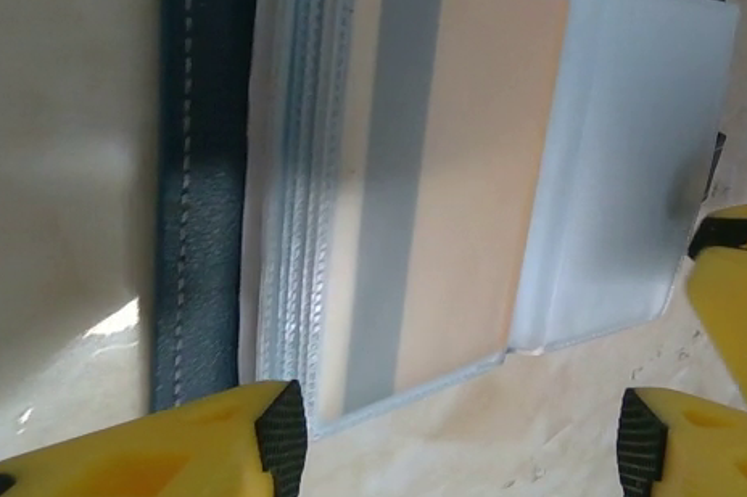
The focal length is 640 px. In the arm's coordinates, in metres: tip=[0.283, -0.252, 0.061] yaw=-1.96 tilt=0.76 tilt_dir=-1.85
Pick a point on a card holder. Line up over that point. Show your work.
Card holder: at (197, 116)
Where the gripper would land: (336, 319)
Gap right in the picture ≈ -0.017 m
Gap up in the picture ≈ 0.041 m
Picture right, in the arm's axes = (cos(yaw), sin(yaw)) = (cos(-1.96), sin(-1.96)) = (-0.379, -0.925)
Picture up, in the arm's axes = (-sin(yaw), cos(yaw)) = (0.925, -0.379)
Move = gap right · picture right + gap up · picture up = -0.017 · (-0.379, -0.925) + 0.041 · (0.925, -0.379) = (0.044, 0.000) m
New position = tip + move = (0.283, -0.252) + (0.044, 0.000) = (0.327, -0.252) m
Distance to move = √(0.044² + 0.000²) = 0.044 m
Lined up before the move (within 0.02 m)? 0.044 ≥ 0.02, so no
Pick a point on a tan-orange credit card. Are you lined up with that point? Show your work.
Tan-orange credit card: at (469, 163)
Where the gripper would land: (336, 319)
Gap right in the picture ≈ 0.033 m
Gap up in the picture ≈ 0.023 m
Picture right, in the arm's axes = (cos(yaw), sin(yaw)) = (cos(-1.96), sin(-1.96)) = (-0.379, -0.925)
Picture up, in the arm's axes = (-sin(yaw), cos(yaw)) = (0.925, -0.379)
Move = gap right · picture right + gap up · picture up = 0.033 · (-0.379, -0.925) + 0.023 · (0.925, -0.379) = (0.009, -0.039) m
New position = tip + move = (0.283, -0.252) + (0.009, -0.039) = (0.292, -0.291) m
Distance to move = √(0.009² + (-0.039)²) = 0.040 m
Lined up (within 0.02 m)? 0.040 ≥ 0.02, so no
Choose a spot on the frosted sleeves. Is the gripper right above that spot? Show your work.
Frosted sleeves: at (630, 163)
Where the gripper would land: (336, 319)
Gap right in the picture ≈ 0.086 m
Gap up in the picture ≈ 0.012 m
Picture right, in the arm's axes = (cos(yaw), sin(yaw)) = (cos(-1.96), sin(-1.96)) = (-0.379, -0.925)
Picture up, in the arm's axes = (-sin(yaw), cos(yaw)) = (0.925, -0.379)
Move = gap right · picture right + gap up · picture up = 0.086 · (-0.379, -0.925) + 0.012 · (0.925, -0.379) = (-0.021, -0.084) m
New position = tip + move = (0.283, -0.252) + (-0.021, -0.084) = (0.262, -0.336) m
Distance to move = √((-0.021)² + (-0.084)²) = 0.087 m
Lined up (within 0.02 m)? 0.087 ≥ 0.02, so no
